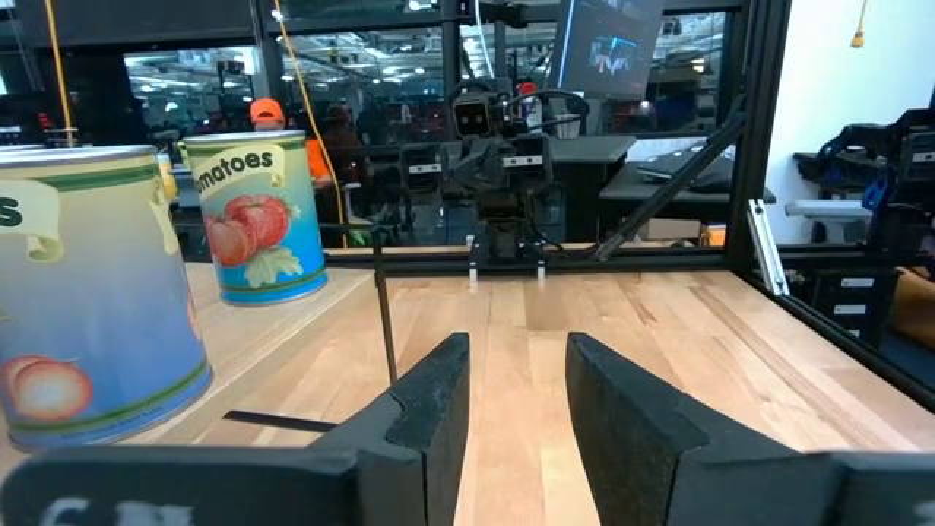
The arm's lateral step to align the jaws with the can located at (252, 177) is 0.132 m to the left.
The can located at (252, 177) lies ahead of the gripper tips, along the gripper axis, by 0.164 m.
